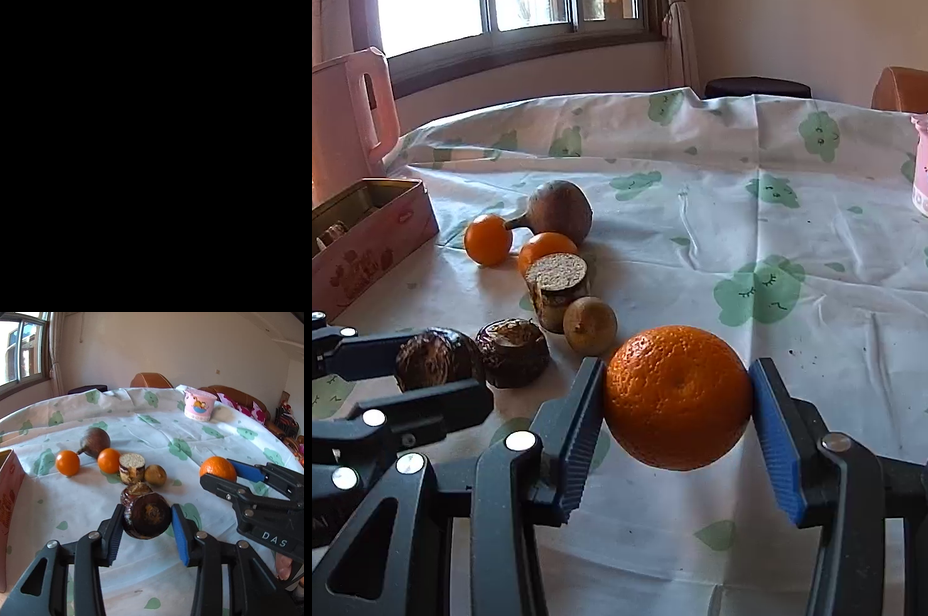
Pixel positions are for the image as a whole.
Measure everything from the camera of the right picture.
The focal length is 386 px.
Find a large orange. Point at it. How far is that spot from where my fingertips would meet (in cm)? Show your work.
Where the fingertips would meet: pixel (678, 373), depth ≈ 12.9 cm
Large orange: pixel (679, 397), depth ≈ 9.9 cm
Forward = object depth - fingertip depth = 9.9 - 12.9 = -3.0 cm
Right of the fingertips ≈ 0.0 cm
Down from the fingertips ≈ -0.2 cm
Distance = √(forward² + right² + down²) = √((-3.0)² + 0.0² + (-0.2)²) = 3.0 cm
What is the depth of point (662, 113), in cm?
41.1
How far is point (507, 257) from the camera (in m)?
0.254
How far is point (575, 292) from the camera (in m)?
0.185
